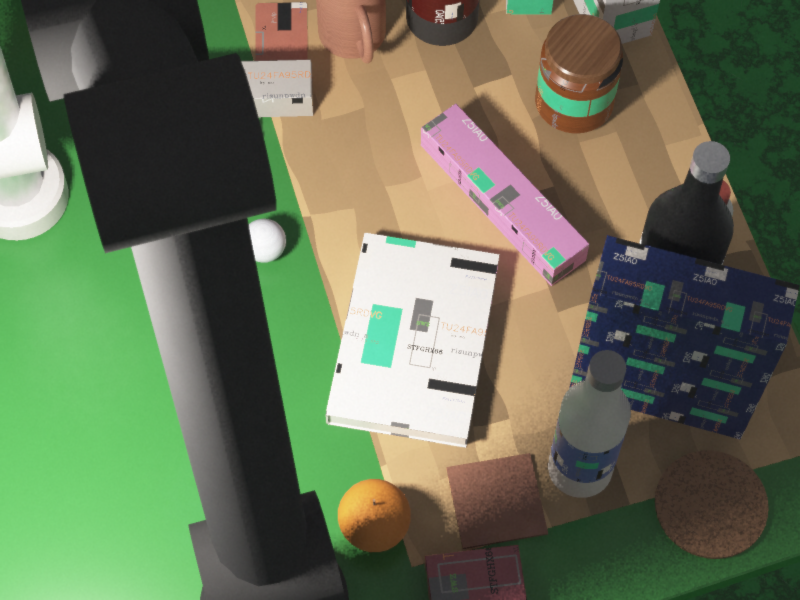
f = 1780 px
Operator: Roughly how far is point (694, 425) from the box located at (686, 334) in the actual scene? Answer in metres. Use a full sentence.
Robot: In the real scene, point (694, 425) and the box located at (686, 334) are separated by 0.18 meters, point to point.
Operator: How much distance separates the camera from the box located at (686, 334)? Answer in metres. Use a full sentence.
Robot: In this image, the depth of the box located at (686, 334) is roughly 1.51 meters.
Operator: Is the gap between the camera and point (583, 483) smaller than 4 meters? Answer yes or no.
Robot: yes
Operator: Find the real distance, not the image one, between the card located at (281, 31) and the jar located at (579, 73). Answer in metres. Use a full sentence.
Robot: The actual distance between the card located at (281, 31) and the jar located at (579, 73) is close to 0.34 meters.
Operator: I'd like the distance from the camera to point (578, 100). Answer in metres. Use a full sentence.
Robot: The estimated depth of point (578, 100) from the camera is 1.75 meters.
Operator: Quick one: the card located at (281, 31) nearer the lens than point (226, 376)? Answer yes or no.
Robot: no
